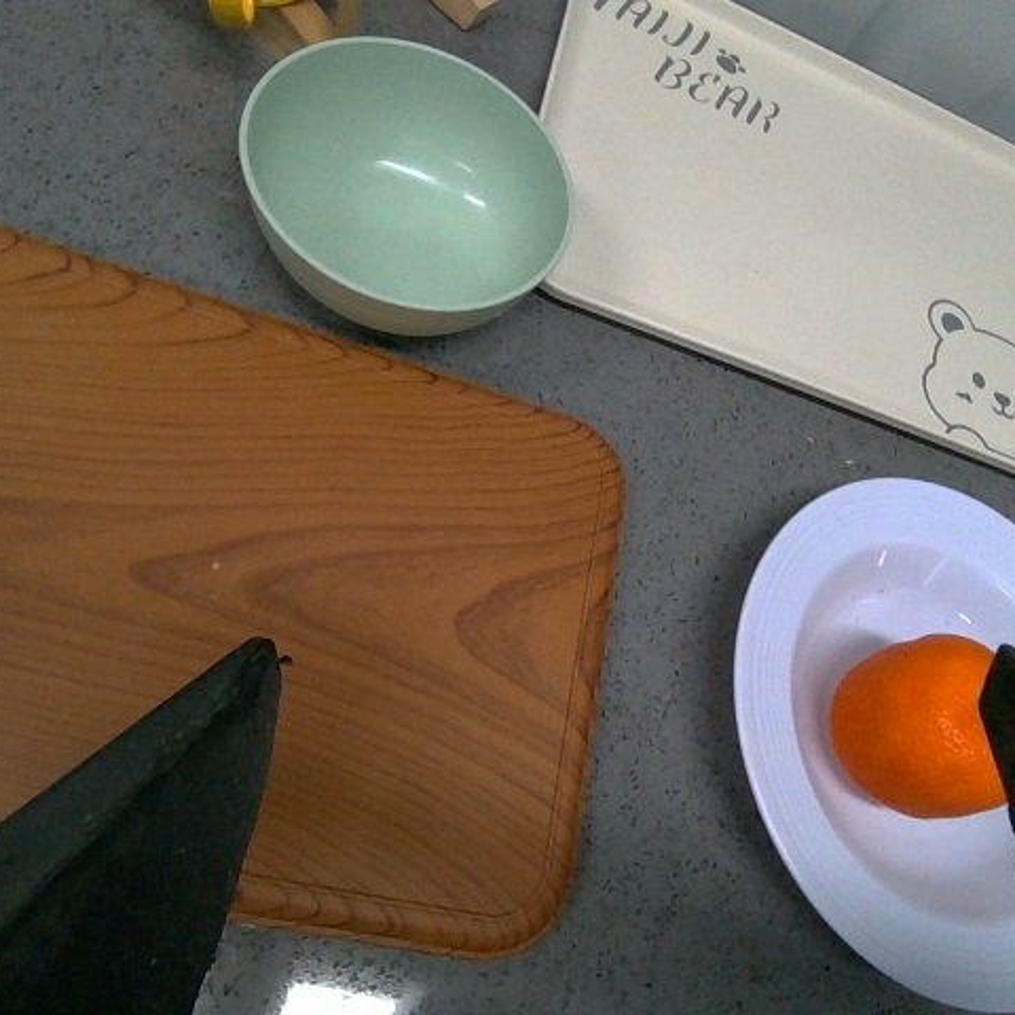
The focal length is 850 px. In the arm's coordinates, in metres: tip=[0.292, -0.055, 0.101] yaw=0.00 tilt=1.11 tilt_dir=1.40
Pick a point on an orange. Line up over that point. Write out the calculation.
Orange: pixel (910, 739)
Where the gripper would land: (351, 900)
Gap right in the picture ≈ 0.194 m
Gap up in the picture ≈ 0.060 m
Picture right, in the arm's axes = (cos(yaw), sin(yaw)) = (cos(0.00), sin(0.00)) = (1.000, 0.000)
Picture up, in the arm's axes = (-sin(yaw), cos(yaw)) = (0.000, 1.000)
Move = gap right * picture right + gap up * picture up = 0.194 * (1.000, 0.000) + 0.060 * (0.000, 1.000) = (0.194, 0.060) m
New position = tip + move = (0.292, -0.055) + (0.194, 0.060) = (0.486, 0.005) m
Distance to move = sqrt(0.194^2 + 0.060^2) = 0.203 m
Lined up to begin with (within 0.02 m)? 0.203 >= 0.02, so no
